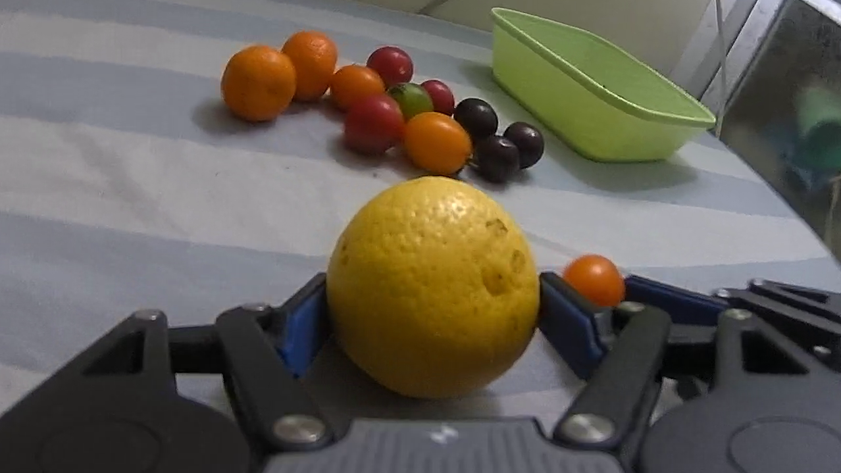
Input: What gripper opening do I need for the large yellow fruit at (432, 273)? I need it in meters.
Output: Around 0.057 m, I'd say.
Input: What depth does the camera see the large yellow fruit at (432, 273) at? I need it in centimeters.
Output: 11.4 cm, roughly.
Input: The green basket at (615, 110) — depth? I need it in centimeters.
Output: Approximately 30.1 cm.
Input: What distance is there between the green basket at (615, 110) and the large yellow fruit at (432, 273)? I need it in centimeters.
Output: About 22.8 cm.
